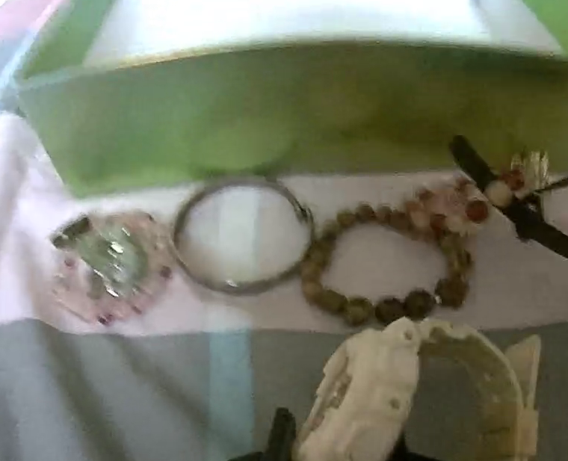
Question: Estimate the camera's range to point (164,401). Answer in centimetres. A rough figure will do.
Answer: 15 centimetres

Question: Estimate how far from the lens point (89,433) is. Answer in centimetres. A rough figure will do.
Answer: 14 centimetres

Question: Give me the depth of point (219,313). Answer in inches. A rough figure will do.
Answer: 7 inches

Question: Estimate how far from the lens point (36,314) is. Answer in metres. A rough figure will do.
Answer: 0.17 metres

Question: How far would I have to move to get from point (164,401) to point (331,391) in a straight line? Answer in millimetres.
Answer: 76 millimetres

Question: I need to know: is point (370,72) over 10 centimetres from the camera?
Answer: yes

